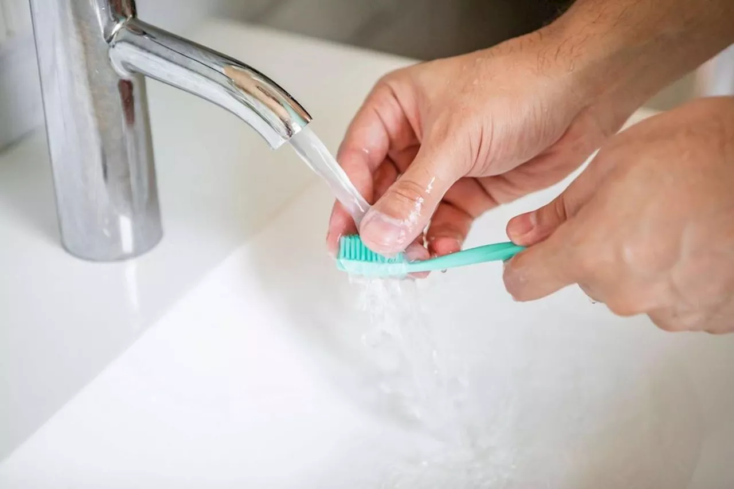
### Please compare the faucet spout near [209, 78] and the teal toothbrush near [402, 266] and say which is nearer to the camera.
the faucet spout

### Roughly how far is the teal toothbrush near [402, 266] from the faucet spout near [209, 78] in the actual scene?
about 12.7 cm

